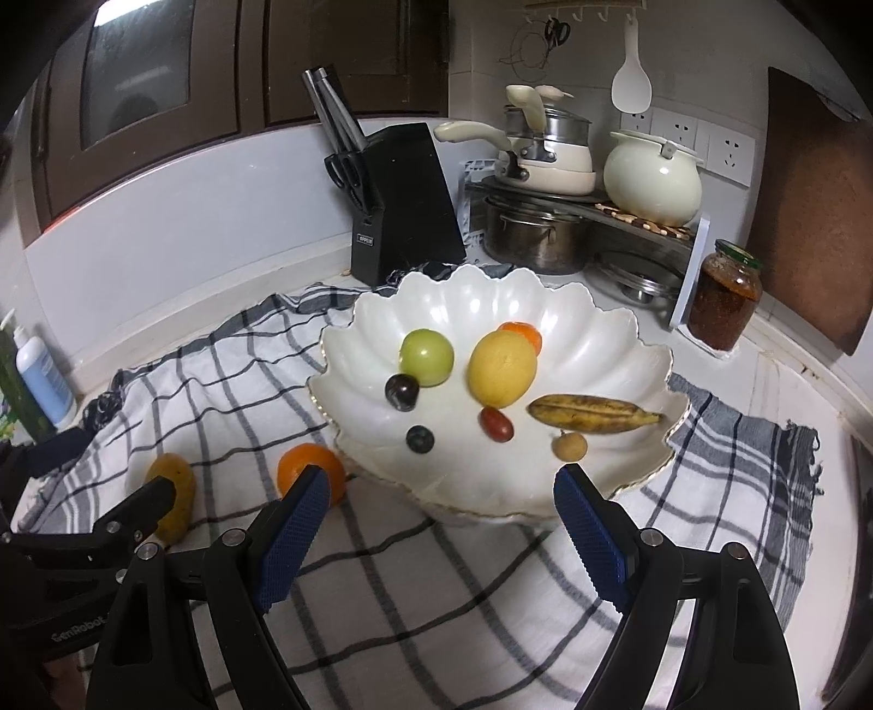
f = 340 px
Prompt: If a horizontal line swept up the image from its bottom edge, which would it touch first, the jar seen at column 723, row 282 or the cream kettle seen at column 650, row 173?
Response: the jar

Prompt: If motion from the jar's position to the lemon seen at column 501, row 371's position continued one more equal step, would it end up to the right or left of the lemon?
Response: left

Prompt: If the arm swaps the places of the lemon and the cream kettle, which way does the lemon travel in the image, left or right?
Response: right

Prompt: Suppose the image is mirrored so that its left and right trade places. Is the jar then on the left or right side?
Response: left

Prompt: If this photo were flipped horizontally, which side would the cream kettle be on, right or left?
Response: left

